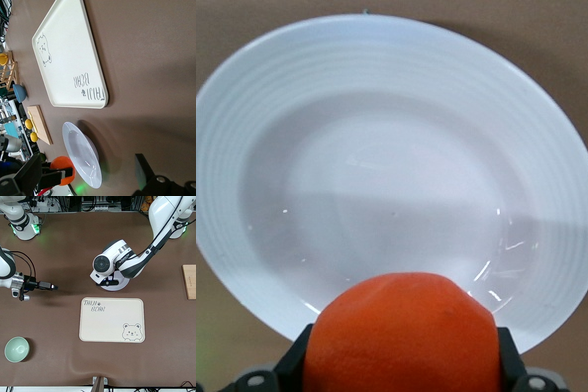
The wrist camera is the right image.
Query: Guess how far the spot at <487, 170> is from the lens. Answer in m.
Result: Approximately 0.185 metres.
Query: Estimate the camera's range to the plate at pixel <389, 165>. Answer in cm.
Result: The plate at pixel <389, 165> sits about 20.1 centimetres away.
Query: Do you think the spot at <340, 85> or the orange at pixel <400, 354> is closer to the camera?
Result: It's the orange at pixel <400, 354>.
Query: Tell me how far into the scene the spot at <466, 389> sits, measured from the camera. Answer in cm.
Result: Roughly 11.1 centimetres.
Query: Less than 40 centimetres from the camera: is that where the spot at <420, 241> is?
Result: Yes
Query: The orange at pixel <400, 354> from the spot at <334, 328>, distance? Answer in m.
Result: Straight line: 0.025 metres.
